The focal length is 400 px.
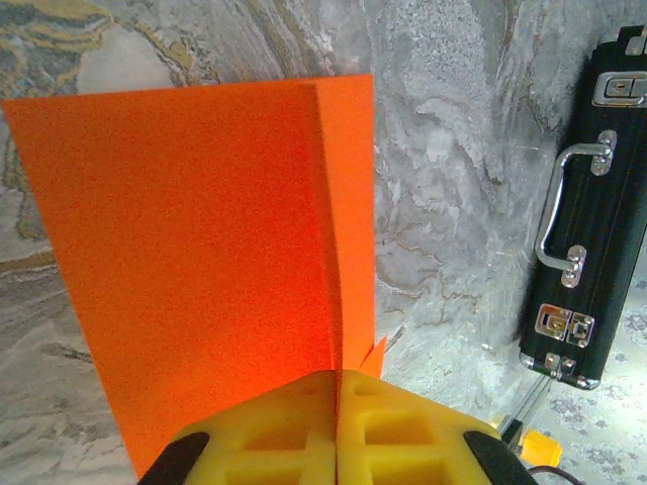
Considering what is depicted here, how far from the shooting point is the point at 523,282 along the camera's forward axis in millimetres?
351

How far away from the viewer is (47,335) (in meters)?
0.08

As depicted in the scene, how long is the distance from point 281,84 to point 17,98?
0.06 m

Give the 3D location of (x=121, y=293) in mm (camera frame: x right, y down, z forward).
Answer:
(-44, 11, 85)

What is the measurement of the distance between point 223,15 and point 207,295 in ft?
0.22

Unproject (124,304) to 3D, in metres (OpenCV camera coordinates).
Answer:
(-0.044, 0.013, 0.086)

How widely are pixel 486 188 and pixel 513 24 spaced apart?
0.09 m

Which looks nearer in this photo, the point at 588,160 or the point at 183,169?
the point at 183,169

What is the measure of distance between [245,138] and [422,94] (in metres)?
0.09

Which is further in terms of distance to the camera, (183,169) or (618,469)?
(618,469)

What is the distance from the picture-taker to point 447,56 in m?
0.16

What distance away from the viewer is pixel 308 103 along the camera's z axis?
109 mm

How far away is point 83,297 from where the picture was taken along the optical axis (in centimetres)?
7.9

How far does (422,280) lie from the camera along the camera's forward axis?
0.19 meters

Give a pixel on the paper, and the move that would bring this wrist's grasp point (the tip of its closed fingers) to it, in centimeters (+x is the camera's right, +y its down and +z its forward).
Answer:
(202,252), offset (-3.2, -3.3, 0.3)

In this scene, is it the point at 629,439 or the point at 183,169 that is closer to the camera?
the point at 183,169

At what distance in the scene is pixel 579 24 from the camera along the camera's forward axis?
0.983 feet

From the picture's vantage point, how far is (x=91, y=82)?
0.235 feet
